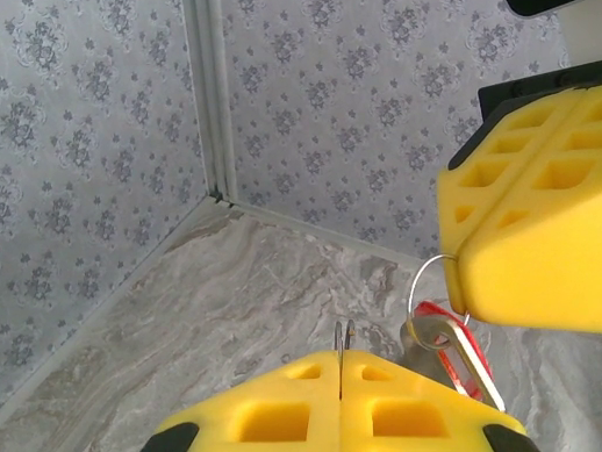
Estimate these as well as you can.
Depth comparison of pixel (424, 387) and pixel (167, 194): the farther is pixel (167, 194).
From pixel (368, 267) to pixel (510, 330) it is 0.234 meters.
The direct distance between pixel (424, 387) and pixel (167, 194) works out to 0.753 meters.
Measured from the camera, pixel (166, 216) is 0.799 meters away.
The image puts pixel (368, 267) at a depth of 0.747 meters.
Pixel (314, 45) is at a depth of 0.654 meters.
Looking through the camera, pixel (510, 330) is about 0.661 meters away.
